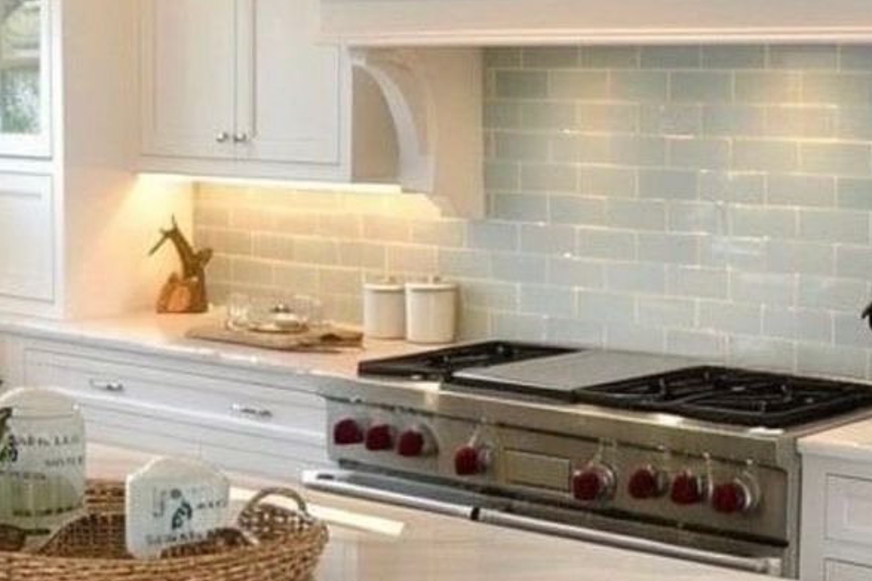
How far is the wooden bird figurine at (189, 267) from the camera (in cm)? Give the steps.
Edge pixels: (175, 220), (175, 315)
Actual size ≈ 25.8 cm
Apparent size = 315 - 220 = 95 px
Focal length ≈ 2150 px
Depth = focal length · actual size / apparent size = 2150 · 25.8 / 95 = 583.9 cm
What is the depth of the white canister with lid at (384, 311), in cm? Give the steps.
Edge pixels: (384, 281), (384, 342)
Actual size ≈ 15.1 cm
Apparent size = 342 - 281 = 61 px
Depth = focal length · actual size / apparent size = 2150 · 15.1 / 61 = 532.2 cm
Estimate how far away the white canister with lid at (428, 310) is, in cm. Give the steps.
Edge pixels: (431, 280), (431, 347)
Actual size ≈ 16.3 cm
Apparent size = 347 - 280 = 67 px
Depth = focal length · actual size / apparent size = 2150 · 16.3 / 67 = 523.1 cm
